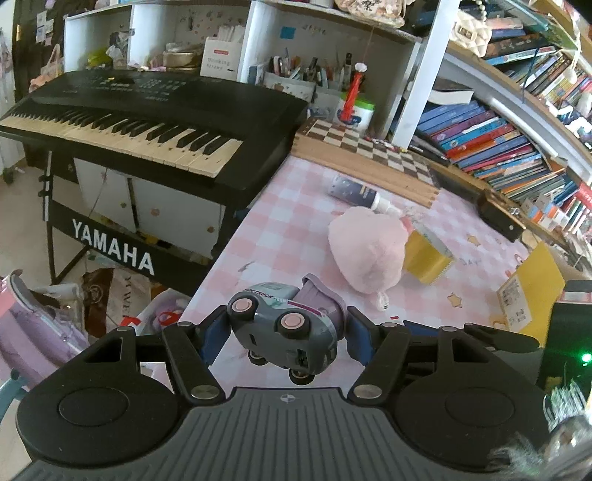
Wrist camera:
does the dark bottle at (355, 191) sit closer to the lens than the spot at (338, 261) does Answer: no
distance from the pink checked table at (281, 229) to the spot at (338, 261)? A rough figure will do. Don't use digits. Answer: eighty-eight millimetres
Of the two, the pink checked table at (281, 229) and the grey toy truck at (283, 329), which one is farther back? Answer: the pink checked table
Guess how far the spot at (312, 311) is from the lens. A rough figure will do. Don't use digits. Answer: one hundred eighteen millimetres
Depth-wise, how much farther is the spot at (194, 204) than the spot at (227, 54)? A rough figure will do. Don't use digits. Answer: three hundred twenty-five millimetres
